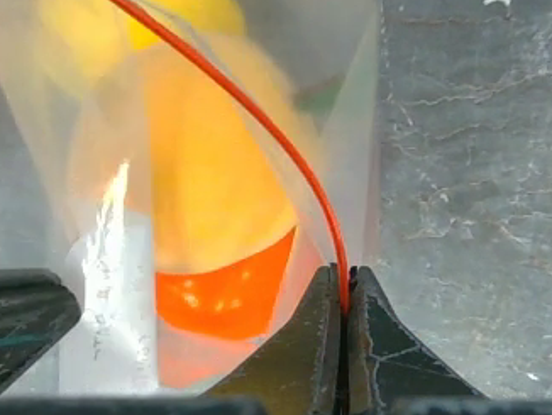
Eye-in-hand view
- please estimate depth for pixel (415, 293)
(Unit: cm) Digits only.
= 31.6
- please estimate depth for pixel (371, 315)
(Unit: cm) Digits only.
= 11.0
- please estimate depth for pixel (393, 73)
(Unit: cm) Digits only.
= 29.4
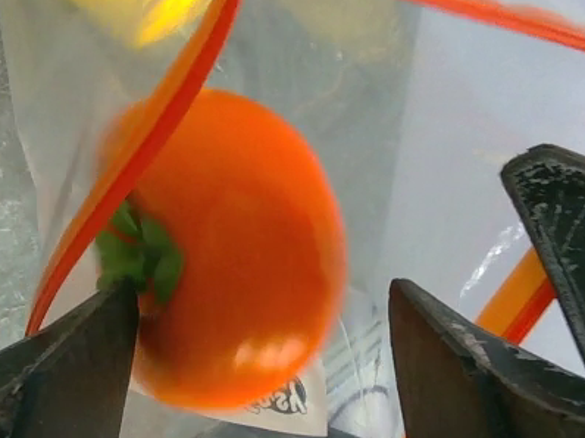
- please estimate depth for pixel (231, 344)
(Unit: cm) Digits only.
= 13.8
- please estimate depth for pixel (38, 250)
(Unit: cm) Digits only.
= 30.1
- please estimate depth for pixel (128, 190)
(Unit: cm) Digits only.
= 13.2
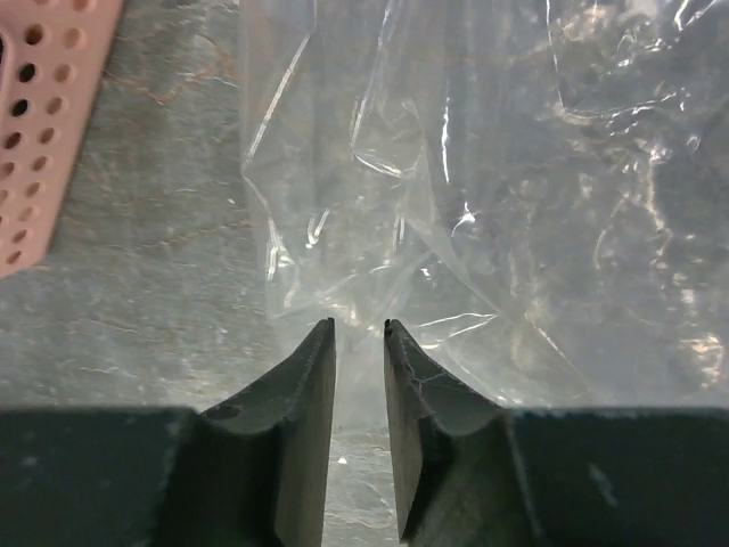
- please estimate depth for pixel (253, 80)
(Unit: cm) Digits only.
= 17.7
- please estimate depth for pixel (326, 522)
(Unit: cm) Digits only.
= 26.4
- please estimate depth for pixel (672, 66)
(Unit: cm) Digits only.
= 13.8
